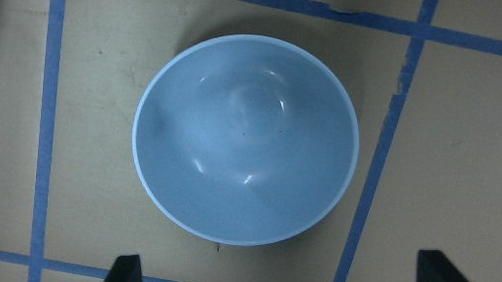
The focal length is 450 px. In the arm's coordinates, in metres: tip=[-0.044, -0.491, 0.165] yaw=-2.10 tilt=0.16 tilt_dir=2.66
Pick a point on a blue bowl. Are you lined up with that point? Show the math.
Blue bowl: at (245, 133)
Where the gripper would land: (257, 121)
Offset right in the image ~ -0.009 m
Offset up in the image ~ -0.010 m
Image right, in the arm's axes = (cos(yaw), sin(yaw)) = (cos(-2.10), sin(-2.10)) = (-0.505, -0.863)
Image up, in the arm's axes = (-sin(yaw), cos(yaw)) = (0.863, -0.505)
Move = offset right * image right + offset up * image up = -0.009 * (-0.505, -0.863) + (-0.010) * (0.863, -0.505) = (-0.004, 0.013) m
New position = tip + move = (-0.044, -0.491) + (-0.004, 0.013) = (-0.048, -0.478) m
Length of the move = sqrt((-0.004)**2 + 0.013**2) = 0.014 m
Lined up (within 0.02 m)? 0.014 < 0.02, so yes
